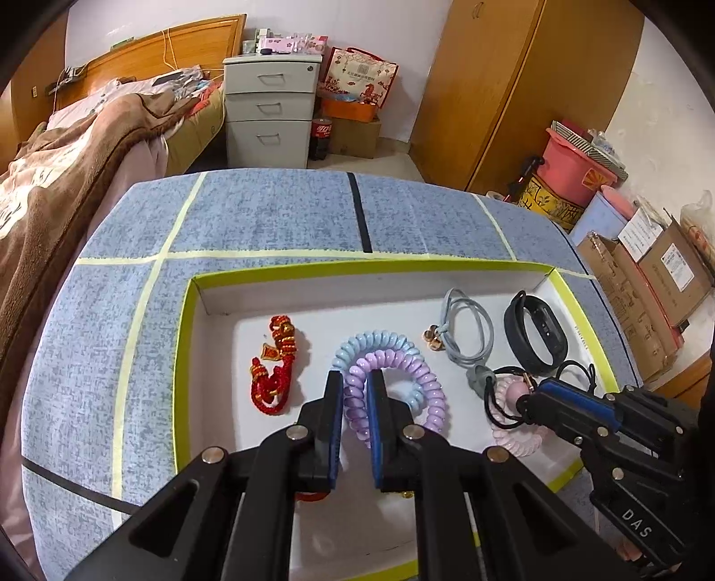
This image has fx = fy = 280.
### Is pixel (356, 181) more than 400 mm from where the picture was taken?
No

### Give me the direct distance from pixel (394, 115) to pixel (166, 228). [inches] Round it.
Around 65 in

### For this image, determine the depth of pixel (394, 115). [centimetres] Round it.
Around 135 cm

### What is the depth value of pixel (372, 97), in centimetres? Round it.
Around 112 cm

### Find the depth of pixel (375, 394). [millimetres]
Around 98 mm

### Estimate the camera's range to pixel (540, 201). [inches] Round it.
Around 31 in

